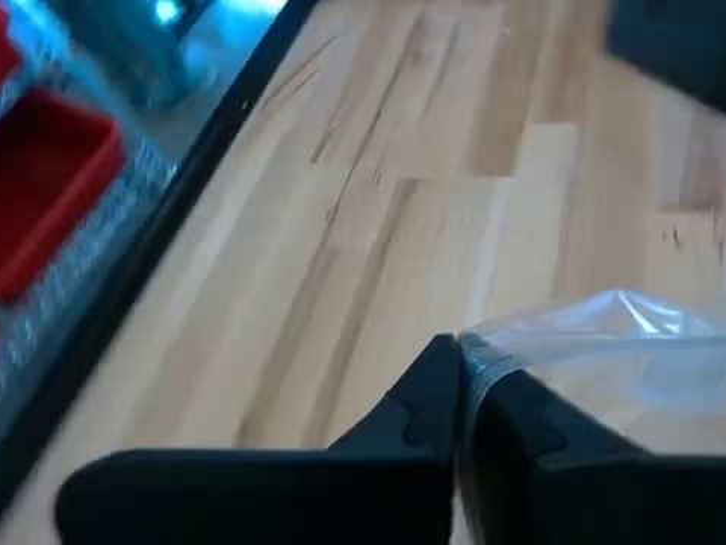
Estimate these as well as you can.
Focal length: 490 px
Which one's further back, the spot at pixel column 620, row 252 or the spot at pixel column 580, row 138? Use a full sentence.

Of the spot at pixel column 620, row 252 and the spot at pixel column 580, row 138, the camera is farther from the spot at pixel column 580, row 138.

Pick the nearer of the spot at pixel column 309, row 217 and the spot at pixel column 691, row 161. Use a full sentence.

Between the spot at pixel column 691, row 161 and the spot at pixel column 309, row 217, the nearer to the camera turns out to be the spot at pixel column 691, row 161.

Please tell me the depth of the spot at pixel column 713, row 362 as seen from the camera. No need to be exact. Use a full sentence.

The distance between the lens and the spot at pixel column 713, row 362 is 227mm.

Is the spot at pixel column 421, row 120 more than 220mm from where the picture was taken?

yes

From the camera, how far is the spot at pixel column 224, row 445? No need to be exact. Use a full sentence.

The camera sees the spot at pixel column 224, row 445 at a depth of 309mm.

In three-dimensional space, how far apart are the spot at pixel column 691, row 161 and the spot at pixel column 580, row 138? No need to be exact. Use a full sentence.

The direct distance between the spot at pixel column 691, row 161 and the spot at pixel column 580, row 138 works out to 74mm.

